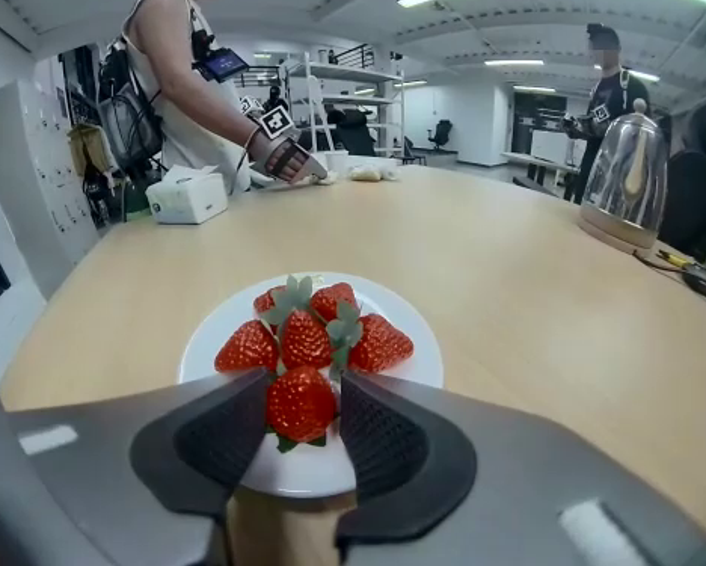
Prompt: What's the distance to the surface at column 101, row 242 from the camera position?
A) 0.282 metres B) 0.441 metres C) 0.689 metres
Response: A) 0.282 metres

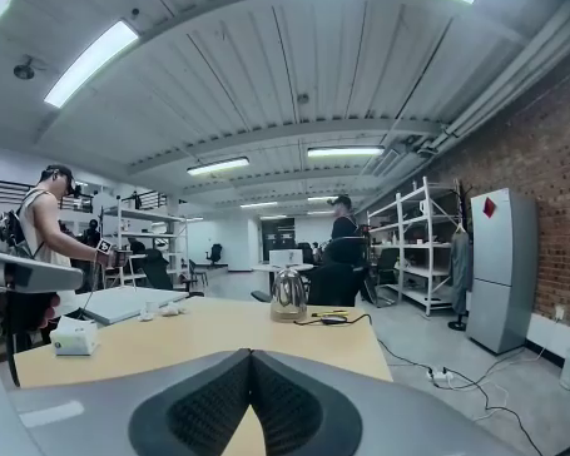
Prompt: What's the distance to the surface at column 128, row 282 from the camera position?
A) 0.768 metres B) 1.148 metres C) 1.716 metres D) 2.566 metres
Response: D) 2.566 metres

